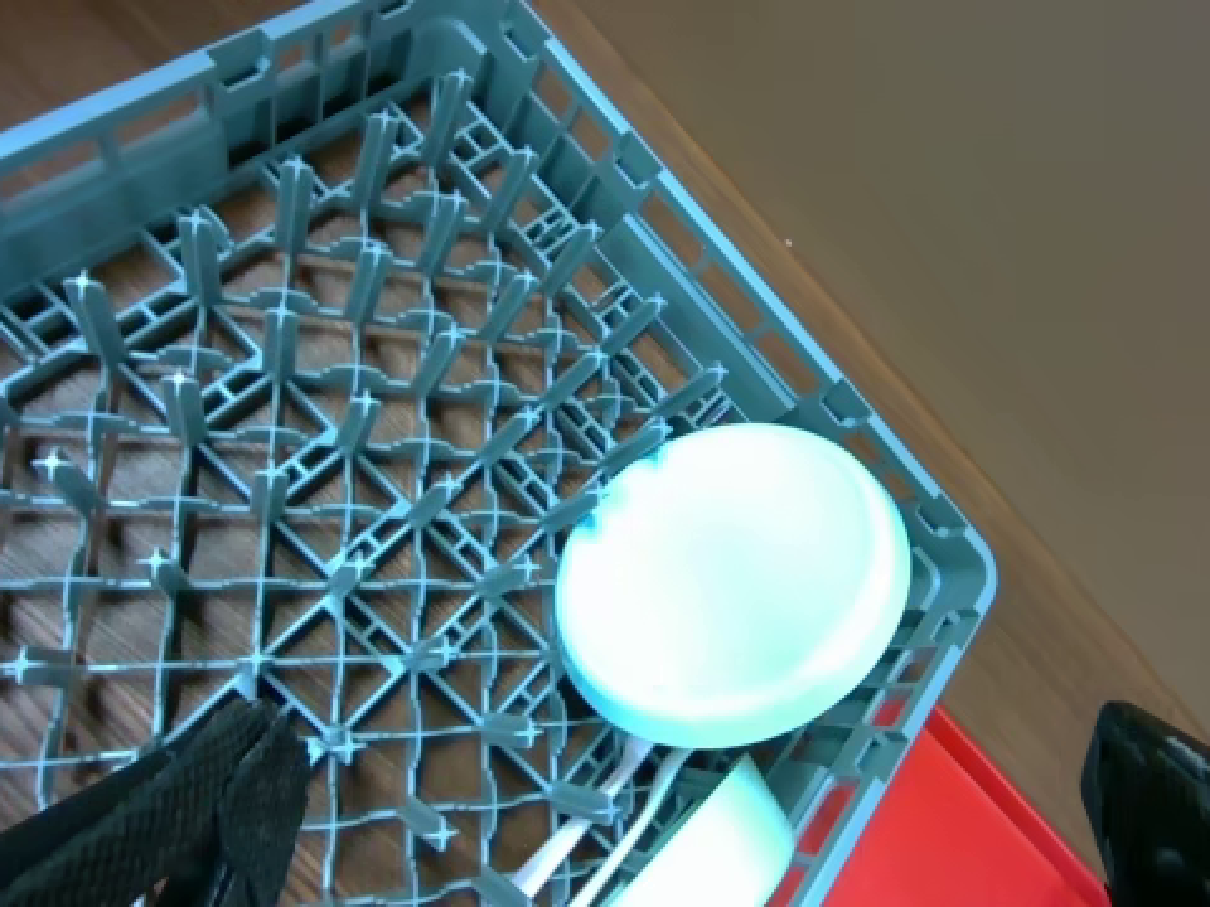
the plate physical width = 17 centimetres
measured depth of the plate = 38 centimetres
